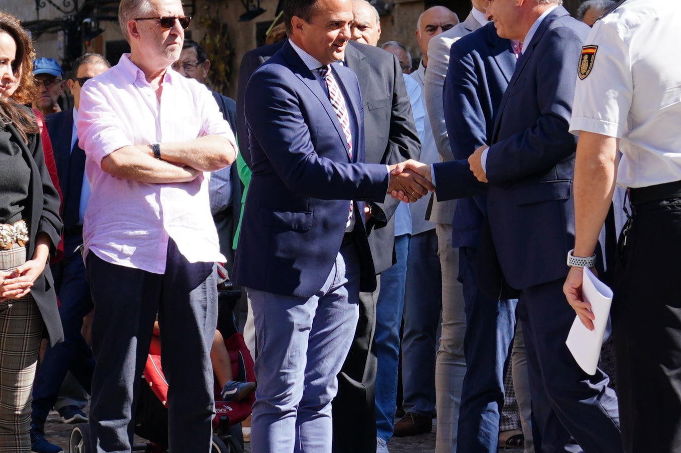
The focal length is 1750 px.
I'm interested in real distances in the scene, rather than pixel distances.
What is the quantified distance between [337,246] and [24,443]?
4.12ft

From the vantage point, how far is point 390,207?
23.0 feet

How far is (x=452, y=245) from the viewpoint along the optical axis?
23.2 feet

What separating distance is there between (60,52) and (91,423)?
22457mm

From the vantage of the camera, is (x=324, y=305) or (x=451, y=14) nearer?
(x=324, y=305)

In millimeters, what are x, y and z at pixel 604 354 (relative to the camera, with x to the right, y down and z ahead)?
(1374, 668, 9081)

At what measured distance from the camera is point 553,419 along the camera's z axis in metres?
5.76

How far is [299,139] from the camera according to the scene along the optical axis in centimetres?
603

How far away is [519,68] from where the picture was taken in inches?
232

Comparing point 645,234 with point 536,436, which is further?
point 536,436

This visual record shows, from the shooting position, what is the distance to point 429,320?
9.40 metres

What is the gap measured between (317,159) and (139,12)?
3.75ft

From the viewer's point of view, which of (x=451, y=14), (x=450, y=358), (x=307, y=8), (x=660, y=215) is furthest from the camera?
(x=451, y=14)

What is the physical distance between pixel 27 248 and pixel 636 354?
2.37 m

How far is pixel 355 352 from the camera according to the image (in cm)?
716

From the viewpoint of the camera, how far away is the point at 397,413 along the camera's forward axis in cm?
994

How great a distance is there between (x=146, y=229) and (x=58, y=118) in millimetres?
2947

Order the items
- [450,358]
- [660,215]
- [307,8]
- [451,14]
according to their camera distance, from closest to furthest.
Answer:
[660,215] < [307,8] < [450,358] < [451,14]

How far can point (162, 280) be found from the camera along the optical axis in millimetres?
6685

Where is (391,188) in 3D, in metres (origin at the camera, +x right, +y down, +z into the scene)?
(0.18, -0.13, 6.09)

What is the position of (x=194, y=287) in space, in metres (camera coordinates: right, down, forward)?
(-0.55, 0.23, 6.68)

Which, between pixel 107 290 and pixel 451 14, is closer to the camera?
pixel 107 290

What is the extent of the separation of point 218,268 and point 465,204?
5.00 ft
